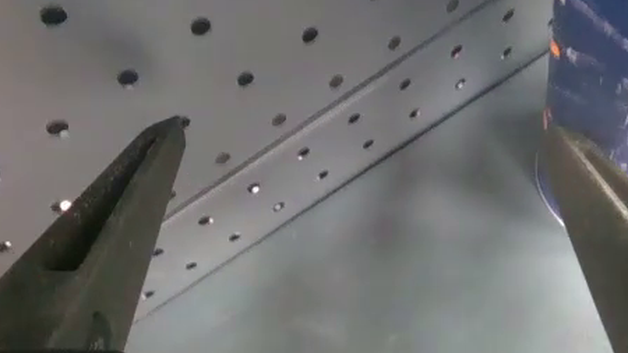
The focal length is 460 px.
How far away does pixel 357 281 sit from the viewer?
0.204m

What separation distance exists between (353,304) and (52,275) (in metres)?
0.142

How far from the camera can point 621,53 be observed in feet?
0.295

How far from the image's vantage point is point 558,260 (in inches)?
7.11

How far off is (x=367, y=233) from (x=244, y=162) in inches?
2.65

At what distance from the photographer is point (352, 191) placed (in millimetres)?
222

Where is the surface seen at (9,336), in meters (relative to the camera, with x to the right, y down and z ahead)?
(-0.045, 0.024, 0.069)

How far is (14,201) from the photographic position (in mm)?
147

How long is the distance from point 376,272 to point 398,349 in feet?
0.107

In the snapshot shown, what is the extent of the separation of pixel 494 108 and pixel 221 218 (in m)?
0.135

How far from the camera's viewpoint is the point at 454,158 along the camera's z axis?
0.693ft

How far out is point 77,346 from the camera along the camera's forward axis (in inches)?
2.94

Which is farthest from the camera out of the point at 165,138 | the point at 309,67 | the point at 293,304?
the point at 293,304

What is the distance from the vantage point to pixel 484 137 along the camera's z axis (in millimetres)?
210

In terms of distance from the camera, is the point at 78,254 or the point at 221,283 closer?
the point at 78,254

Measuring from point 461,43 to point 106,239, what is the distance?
15.3 cm

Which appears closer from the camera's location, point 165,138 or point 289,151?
point 165,138

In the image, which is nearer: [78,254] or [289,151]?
[78,254]

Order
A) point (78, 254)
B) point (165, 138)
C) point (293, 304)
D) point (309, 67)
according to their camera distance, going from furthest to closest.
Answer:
point (293, 304), point (309, 67), point (165, 138), point (78, 254)

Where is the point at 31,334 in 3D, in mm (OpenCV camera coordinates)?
(-42, 23, 69)

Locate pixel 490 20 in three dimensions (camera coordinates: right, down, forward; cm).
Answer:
(7.1, -6.3, 18.0)

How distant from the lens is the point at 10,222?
0.153m

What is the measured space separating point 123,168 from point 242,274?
13.3cm
